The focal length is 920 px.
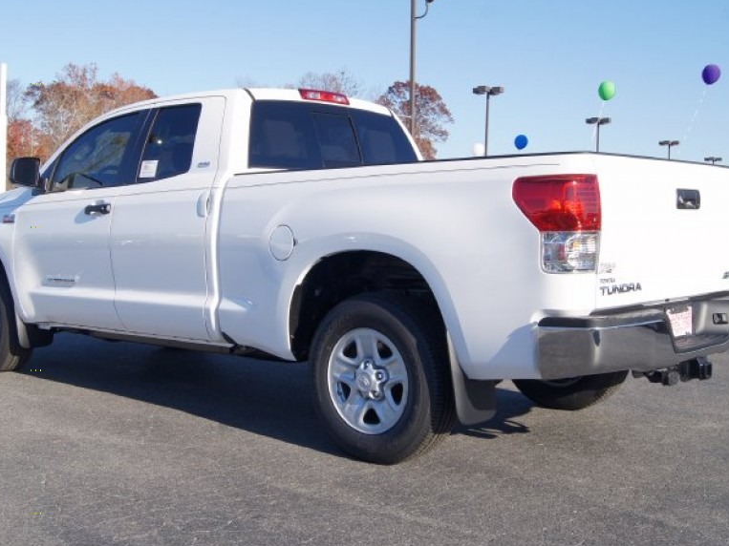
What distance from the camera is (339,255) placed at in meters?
4.86

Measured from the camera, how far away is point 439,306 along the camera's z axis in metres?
4.49

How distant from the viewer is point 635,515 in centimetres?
402

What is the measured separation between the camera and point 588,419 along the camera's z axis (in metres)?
5.85

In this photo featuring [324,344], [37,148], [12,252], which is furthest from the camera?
[37,148]

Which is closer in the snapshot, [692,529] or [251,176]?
[692,529]

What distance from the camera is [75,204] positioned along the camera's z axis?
253 inches

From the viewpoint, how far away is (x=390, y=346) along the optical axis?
4.65 metres

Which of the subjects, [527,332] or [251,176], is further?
[251,176]

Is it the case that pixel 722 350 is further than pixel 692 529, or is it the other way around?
pixel 722 350

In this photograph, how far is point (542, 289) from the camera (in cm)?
407

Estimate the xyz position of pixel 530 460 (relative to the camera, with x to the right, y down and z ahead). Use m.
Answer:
(0.88, 0.99, 4.89)

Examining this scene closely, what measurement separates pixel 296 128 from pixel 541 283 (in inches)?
98.6

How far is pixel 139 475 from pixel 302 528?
1.12 meters

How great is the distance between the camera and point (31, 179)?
266 inches

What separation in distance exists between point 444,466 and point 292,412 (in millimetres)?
1520

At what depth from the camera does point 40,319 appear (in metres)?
6.72

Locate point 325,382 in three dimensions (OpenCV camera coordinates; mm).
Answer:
(-209, 582, 4880)

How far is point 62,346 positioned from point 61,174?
2.57 m

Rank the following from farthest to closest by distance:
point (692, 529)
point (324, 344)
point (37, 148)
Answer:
1. point (37, 148)
2. point (324, 344)
3. point (692, 529)

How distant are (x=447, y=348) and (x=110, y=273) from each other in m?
2.62

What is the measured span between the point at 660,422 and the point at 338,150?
273cm

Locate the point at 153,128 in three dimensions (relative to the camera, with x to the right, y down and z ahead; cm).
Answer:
(-142, -98, 611)
